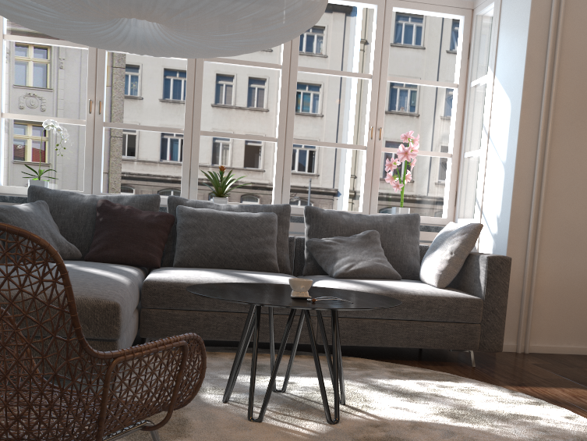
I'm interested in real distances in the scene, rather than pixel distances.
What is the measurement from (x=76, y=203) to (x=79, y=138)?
58.3m

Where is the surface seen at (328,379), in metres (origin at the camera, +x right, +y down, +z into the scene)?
(0.17, 0.77, 3.28)

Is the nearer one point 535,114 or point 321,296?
point 321,296

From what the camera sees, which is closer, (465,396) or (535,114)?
(465,396)

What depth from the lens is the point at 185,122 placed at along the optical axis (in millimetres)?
5150

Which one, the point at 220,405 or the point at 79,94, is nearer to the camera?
the point at 220,405

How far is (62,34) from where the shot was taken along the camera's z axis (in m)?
2.94

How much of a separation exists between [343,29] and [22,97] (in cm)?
2745

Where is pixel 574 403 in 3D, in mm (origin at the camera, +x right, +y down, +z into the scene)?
(1328, 856, 3156)

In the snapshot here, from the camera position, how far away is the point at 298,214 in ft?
17.3

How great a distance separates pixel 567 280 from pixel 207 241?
2.41m

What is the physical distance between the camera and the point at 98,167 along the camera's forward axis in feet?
16.6

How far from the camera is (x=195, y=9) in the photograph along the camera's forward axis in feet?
8.18

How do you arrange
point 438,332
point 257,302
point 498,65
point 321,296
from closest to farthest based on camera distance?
1. point 257,302
2. point 321,296
3. point 438,332
4. point 498,65

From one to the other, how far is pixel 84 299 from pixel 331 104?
56.7 metres

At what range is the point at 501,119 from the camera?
189 inches

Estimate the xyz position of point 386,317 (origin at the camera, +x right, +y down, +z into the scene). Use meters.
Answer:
(0.52, 0.54, 3.81)

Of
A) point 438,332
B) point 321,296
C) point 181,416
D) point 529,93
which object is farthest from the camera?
point 529,93

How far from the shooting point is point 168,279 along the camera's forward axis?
3.67m

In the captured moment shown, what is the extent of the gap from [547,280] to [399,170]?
50.8m

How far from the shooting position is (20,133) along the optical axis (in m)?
59.9

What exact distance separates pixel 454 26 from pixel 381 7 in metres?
51.8

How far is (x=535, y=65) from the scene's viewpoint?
179 inches
